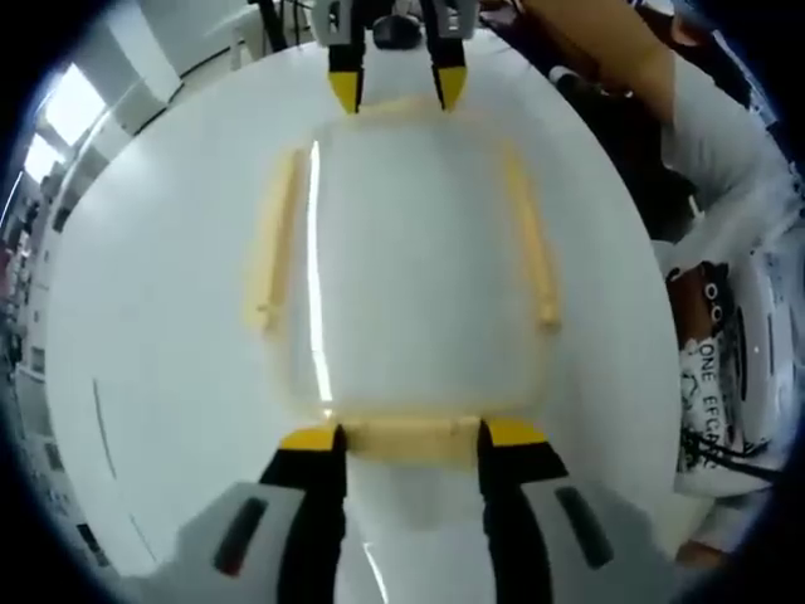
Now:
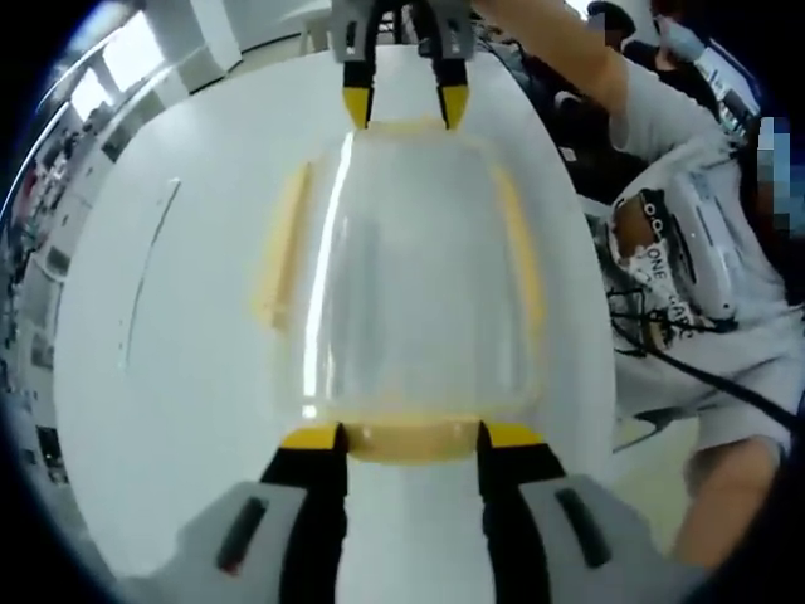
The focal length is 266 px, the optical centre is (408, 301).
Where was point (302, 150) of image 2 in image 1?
[202, 384]
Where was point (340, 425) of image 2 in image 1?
on the gripper
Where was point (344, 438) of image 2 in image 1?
on the gripper
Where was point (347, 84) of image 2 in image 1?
moved
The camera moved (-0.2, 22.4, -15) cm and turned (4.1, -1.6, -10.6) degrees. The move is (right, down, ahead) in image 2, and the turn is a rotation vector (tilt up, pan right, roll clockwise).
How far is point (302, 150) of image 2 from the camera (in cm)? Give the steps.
Match in image 1: (202, 384)
Lens distortion: too large to triangulate
Depth: about 27.3 cm
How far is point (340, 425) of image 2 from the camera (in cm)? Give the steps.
Match in image 1: it moves with the camera, so can't triangulate
Depth: about 10.0 cm
